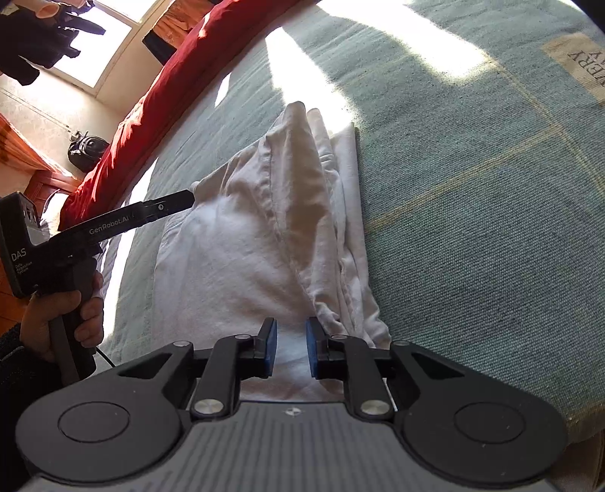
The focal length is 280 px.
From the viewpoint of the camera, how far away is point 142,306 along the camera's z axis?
14.01 inches

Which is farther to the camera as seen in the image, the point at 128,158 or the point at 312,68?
the point at 128,158

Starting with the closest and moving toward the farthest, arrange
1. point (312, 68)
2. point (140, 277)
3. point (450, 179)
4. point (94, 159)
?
point (450, 179), point (312, 68), point (140, 277), point (94, 159)

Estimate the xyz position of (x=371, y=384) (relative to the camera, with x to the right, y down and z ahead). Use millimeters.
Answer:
(20, 33, 66)

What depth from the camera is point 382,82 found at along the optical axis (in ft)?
0.646

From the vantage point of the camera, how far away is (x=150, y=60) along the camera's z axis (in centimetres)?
166.7

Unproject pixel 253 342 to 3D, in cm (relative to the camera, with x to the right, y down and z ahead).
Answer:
(-1.4, 3.1, 9.9)

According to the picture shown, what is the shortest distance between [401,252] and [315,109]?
140 mm

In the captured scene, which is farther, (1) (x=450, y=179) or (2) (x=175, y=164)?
(2) (x=175, y=164)

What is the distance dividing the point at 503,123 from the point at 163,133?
33.66 inches

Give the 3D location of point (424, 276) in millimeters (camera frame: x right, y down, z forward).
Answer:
(66, 10, 131)

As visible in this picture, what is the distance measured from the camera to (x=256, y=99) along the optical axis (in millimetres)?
343

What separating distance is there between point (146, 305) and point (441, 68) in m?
0.426

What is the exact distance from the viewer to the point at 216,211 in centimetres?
24.7

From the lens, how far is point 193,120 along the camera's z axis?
22.04 inches

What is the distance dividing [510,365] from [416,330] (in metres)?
0.051

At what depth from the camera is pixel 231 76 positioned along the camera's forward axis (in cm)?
50.2

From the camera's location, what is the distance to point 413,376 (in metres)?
0.066

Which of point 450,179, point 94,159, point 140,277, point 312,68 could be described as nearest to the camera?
point 450,179

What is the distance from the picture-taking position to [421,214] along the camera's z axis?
0.142m

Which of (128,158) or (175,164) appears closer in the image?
(175,164)

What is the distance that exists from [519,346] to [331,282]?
99 millimetres

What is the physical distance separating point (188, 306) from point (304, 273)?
121 millimetres
